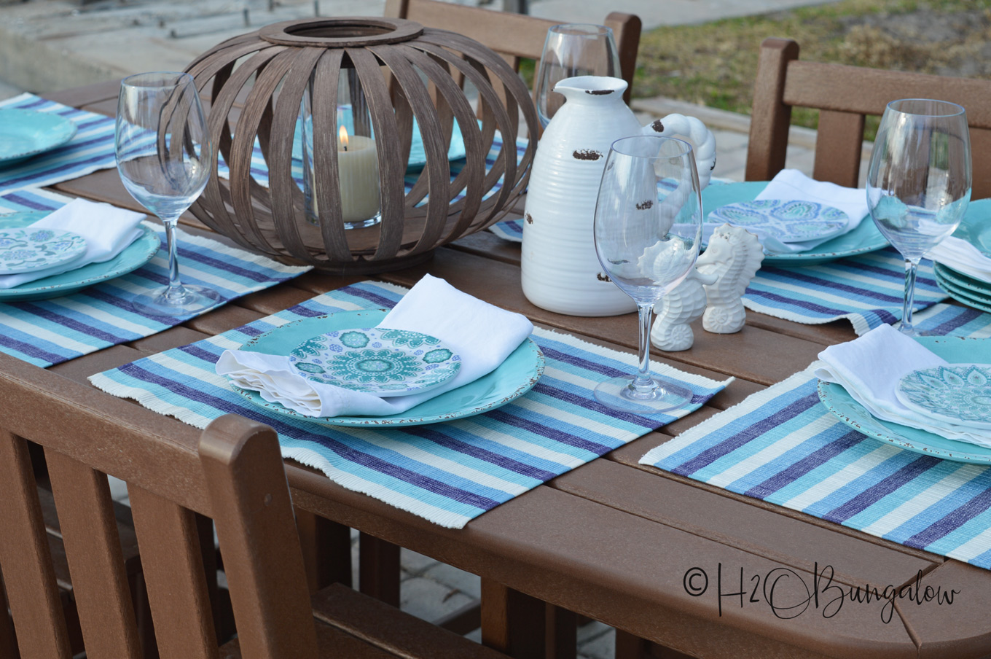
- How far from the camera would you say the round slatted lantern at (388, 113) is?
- Around 1.566 m
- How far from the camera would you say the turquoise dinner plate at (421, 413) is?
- Around 1.342 m
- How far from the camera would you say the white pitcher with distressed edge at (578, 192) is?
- Around 1.523 m
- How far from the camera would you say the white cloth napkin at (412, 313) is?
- Around 1.507 m
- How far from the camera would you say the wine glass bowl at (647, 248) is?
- Around 1.325 m
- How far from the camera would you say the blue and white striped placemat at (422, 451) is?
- Around 1.314 m
